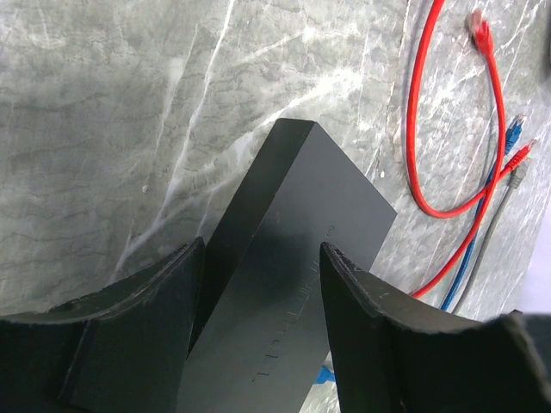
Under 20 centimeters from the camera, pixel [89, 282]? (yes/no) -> yes
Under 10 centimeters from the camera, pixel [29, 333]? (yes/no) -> yes
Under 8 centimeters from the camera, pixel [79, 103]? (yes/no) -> no
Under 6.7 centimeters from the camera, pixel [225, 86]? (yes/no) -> no
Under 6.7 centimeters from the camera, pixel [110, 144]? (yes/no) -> no
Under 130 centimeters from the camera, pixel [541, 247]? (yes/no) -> yes
